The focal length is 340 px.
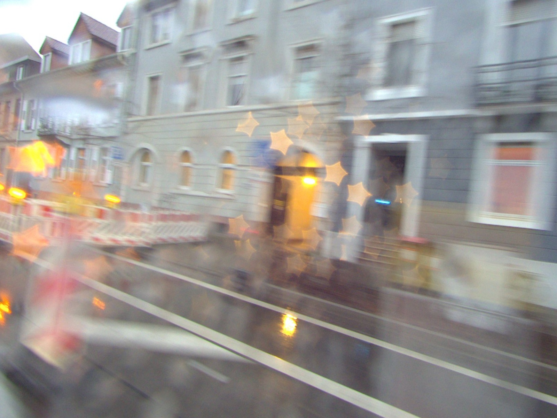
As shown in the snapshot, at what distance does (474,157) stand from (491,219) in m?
1.65

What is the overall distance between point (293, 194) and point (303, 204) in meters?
0.95

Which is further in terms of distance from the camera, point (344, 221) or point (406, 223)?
point (344, 221)

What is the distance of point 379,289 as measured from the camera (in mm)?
7329

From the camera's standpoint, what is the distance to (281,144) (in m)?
13.0

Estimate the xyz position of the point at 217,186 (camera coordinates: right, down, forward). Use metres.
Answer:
(-2.63, -0.95, 15.00)

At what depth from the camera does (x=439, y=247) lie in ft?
28.6

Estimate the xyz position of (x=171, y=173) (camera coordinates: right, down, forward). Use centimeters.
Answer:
(-505, -160, 1668)

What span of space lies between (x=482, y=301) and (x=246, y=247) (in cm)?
924

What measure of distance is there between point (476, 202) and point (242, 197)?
8432 millimetres

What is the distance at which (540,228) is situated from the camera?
26.8 ft

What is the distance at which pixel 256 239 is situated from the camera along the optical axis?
13395 mm

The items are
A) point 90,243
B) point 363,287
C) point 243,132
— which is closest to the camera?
point 90,243

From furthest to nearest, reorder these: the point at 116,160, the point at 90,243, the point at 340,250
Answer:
the point at 116,160 > the point at 340,250 > the point at 90,243

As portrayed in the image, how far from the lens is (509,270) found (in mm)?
5522

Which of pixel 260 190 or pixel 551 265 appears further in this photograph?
pixel 260 190

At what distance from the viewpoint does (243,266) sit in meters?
8.71

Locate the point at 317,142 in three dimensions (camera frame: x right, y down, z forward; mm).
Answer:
(1379, -2224, 12085)

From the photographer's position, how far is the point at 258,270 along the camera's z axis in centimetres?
750

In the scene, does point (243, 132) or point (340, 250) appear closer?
point (340, 250)

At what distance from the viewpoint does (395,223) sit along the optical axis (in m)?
11.6

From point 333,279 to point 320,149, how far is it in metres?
6.35

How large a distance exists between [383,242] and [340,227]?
1.49 meters
